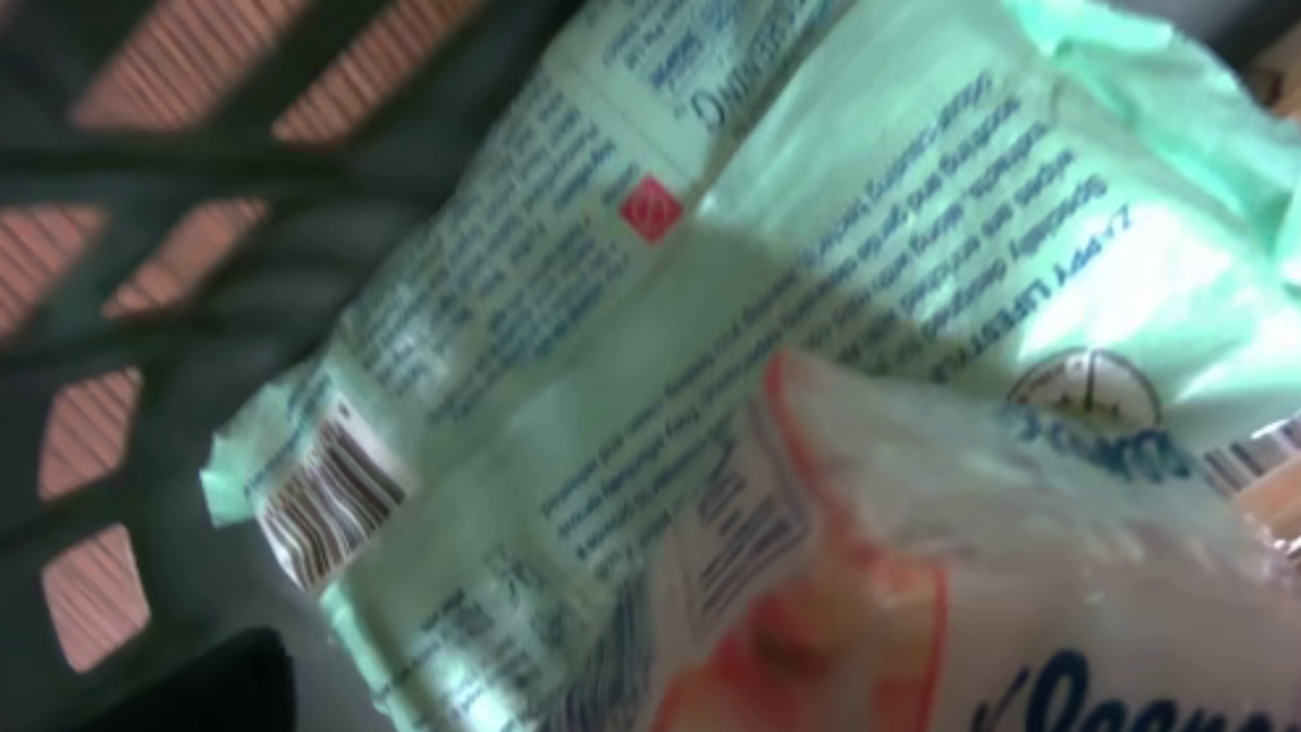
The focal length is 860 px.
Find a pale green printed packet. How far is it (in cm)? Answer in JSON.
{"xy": [853, 150], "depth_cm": 7.9}
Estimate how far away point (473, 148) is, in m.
0.104
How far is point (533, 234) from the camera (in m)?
0.095
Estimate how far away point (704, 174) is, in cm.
8.6
